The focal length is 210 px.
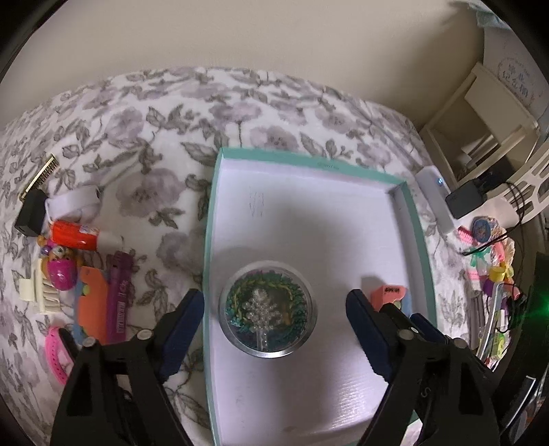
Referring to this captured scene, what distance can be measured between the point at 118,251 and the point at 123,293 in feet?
0.118

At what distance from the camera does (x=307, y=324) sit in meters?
0.138

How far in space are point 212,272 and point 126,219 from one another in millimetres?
104

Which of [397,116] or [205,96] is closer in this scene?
[205,96]

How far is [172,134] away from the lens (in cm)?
21.4

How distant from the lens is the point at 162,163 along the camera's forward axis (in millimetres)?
198

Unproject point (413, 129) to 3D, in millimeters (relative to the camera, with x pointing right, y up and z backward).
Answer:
(332, 254, -373)

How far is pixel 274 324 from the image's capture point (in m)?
0.140

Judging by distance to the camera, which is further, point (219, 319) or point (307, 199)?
point (307, 199)

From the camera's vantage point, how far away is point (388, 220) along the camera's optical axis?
0.236m

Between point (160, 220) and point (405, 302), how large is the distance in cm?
25.3

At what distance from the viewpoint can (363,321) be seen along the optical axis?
86 millimetres

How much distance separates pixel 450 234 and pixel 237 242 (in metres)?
0.349

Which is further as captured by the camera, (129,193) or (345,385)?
(129,193)

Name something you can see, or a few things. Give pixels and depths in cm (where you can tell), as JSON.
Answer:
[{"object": "round tin", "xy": [268, 310], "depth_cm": 14.3}, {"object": "teal tray", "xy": [211, 240]}]

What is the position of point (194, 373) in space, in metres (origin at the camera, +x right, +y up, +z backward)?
(-0.065, -0.112, -0.137)

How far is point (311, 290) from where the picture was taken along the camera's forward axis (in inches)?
5.79

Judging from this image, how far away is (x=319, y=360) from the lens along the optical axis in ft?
0.524
